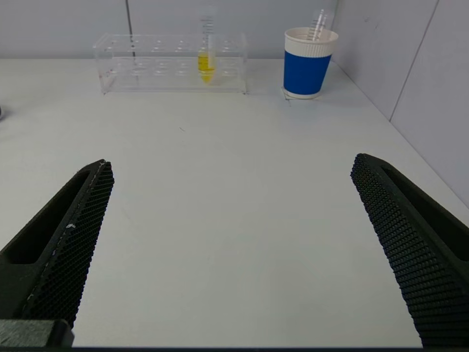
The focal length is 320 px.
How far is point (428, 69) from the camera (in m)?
0.366
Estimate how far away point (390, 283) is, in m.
0.245
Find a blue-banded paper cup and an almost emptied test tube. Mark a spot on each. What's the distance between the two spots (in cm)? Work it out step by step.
Blue-banded paper cup: at (309, 54), depth ~ 45.1 cm
Almost emptied test tube: at (206, 56), depth ~ 49.4 cm
Gap in the image plane ~ 14.6 cm
Depth gap = 49.4 - 45.1 = 4.3 cm
Total distance = sqrt(gap in the image plane**2 + depth gap**2) = sqrt(14.6**2 + 4.3**2) = 15.2 cm
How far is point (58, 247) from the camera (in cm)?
8.2
